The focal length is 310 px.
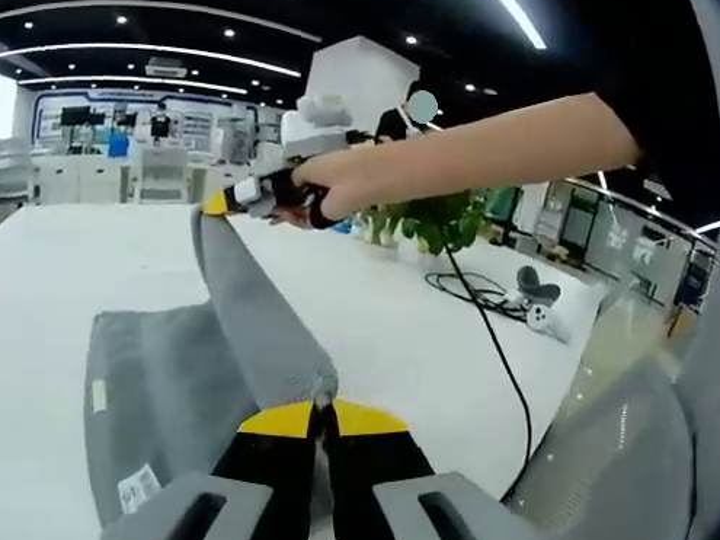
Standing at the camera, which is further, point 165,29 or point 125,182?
point 165,29

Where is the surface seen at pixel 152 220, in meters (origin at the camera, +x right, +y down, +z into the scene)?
(-0.599, -0.141, 0.738)

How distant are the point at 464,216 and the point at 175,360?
768 mm

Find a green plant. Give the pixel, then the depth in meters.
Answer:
[442, 216], 0.809 meters

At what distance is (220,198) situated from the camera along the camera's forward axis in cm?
32.4

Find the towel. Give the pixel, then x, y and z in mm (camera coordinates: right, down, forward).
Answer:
(195,383), at (-170, 121, 275)

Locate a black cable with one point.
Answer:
(502, 360)

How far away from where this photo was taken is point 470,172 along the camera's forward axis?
22.0 centimetres

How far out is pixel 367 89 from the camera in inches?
128.46

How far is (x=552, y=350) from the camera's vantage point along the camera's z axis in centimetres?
55.8

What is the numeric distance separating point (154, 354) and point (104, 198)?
8.484ft

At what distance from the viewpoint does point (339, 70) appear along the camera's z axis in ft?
10.985

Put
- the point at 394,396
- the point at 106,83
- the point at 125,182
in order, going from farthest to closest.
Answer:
the point at 106,83 → the point at 125,182 → the point at 394,396

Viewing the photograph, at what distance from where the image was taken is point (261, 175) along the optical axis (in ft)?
0.985

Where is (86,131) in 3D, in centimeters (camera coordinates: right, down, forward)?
(-474.9, -242.6, 336.8)

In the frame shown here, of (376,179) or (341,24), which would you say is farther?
(341,24)

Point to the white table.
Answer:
(13, 288)

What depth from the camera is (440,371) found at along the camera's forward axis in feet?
1.363

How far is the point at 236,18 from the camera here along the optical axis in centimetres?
281.4

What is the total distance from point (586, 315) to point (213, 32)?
5383 millimetres

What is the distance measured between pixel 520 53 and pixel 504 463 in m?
4.134
